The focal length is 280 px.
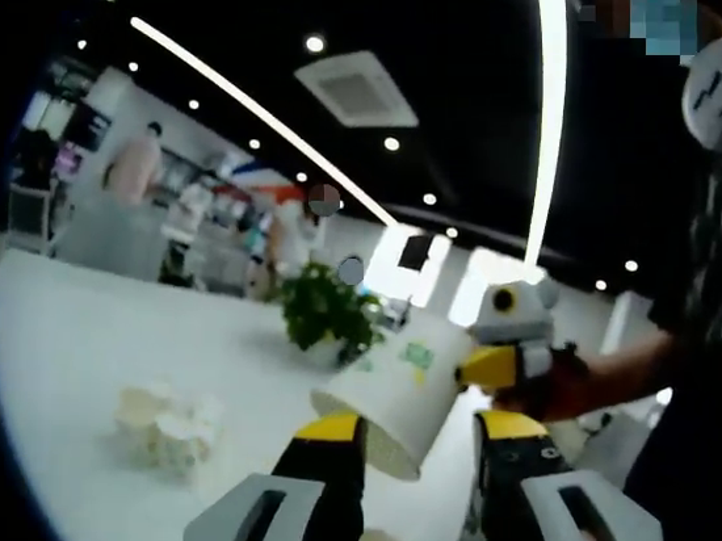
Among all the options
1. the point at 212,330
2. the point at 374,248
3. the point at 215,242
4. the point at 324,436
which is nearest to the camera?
the point at 324,436

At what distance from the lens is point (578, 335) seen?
12.668 ft

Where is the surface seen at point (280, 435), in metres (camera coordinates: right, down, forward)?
(-0.159, 0.287, 0.427)

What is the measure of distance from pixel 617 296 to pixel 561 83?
185.99 inches

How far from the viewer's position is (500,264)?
491.9cm

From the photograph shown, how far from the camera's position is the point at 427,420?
4.50 inches

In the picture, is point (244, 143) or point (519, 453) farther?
point (244, 143)

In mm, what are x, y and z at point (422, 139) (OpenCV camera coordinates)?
(651, -1546, 2980)

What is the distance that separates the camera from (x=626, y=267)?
117.44 inches

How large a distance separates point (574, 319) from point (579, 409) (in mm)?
5289

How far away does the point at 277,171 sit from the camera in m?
5.554

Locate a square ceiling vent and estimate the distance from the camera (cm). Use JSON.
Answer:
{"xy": [355, 89], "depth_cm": 207.0}

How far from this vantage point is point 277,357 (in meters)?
0.789

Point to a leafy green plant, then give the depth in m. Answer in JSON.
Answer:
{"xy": [326, 310], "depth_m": 0.753}

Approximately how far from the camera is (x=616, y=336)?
10.421ft

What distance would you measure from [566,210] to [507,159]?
1.159 m

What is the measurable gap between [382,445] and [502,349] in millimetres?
94

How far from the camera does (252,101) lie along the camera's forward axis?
2.963 meters

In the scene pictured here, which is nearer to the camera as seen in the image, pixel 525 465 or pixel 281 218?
pixel 525 465

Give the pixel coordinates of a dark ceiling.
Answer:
(229, 25)
